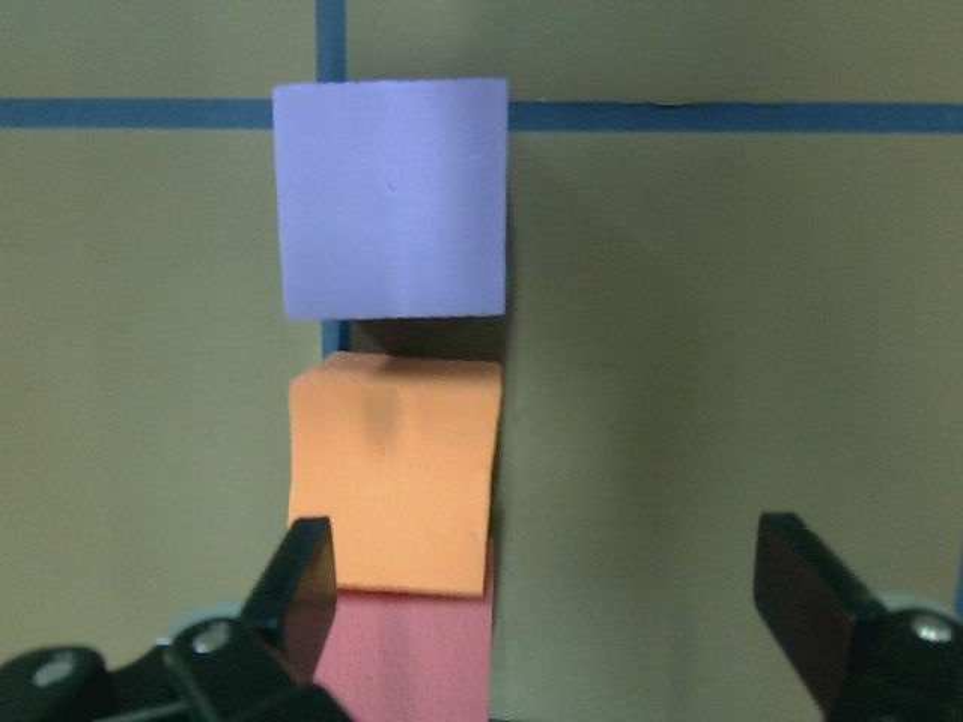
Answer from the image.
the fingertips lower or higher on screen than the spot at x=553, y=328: lower
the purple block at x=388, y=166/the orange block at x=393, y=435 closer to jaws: the orange block
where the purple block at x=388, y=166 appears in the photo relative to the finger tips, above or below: above
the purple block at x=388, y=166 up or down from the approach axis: up
